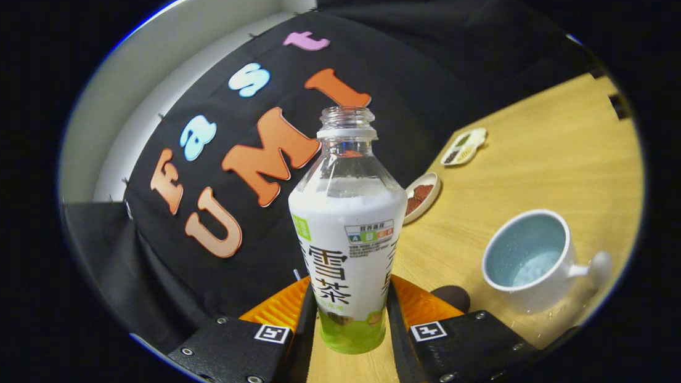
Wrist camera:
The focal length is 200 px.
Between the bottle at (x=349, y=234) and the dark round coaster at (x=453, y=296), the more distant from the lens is the dark round coaster.
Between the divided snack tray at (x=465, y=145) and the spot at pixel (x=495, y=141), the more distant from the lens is the divided snack tray at (x=465, y=145).
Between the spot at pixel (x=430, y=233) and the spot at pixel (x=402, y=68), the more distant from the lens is the spot at pixel (x=402, y=68).
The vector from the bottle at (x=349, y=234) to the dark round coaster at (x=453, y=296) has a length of 21 cm.
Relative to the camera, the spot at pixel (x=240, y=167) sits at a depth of 70 cm.
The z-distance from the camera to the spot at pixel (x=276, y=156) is 70 cm.
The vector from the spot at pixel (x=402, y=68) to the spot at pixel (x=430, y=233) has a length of 85 cm.
